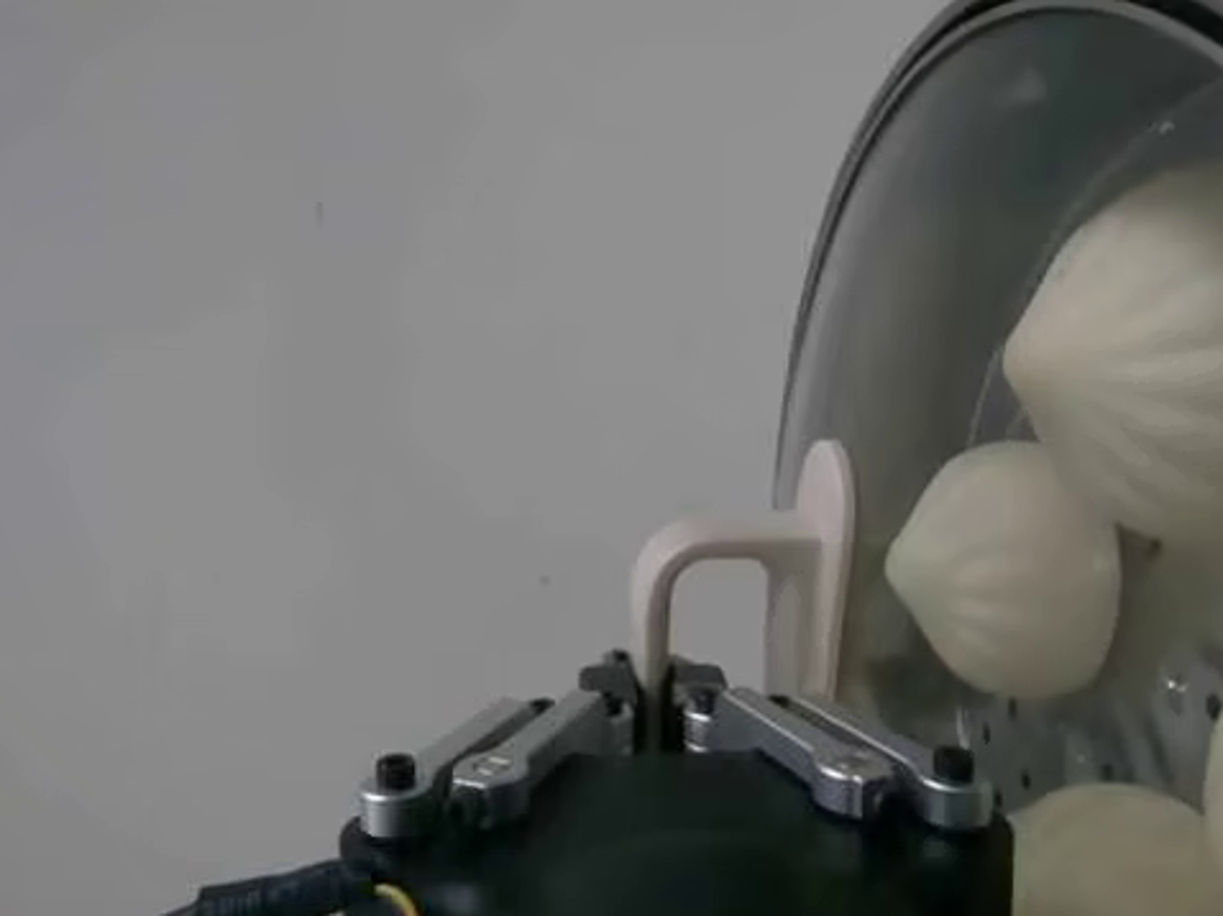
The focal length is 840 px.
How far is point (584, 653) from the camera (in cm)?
55.3
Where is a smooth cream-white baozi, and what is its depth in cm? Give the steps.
Pixel: (1001, 559)
Edge pixels: (929, 484), (1096, 670)
Size in pixels = sqrt((1096 - 929)**2 + (670 - 484)**2) = 250 px
Physical size ~ 6.9 cm
Distance from the camera = focal length * physical size / size in pixels = 840 * 6.9 / 250 = 23.2 cm
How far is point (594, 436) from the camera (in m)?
0.527
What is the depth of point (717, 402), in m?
0.524
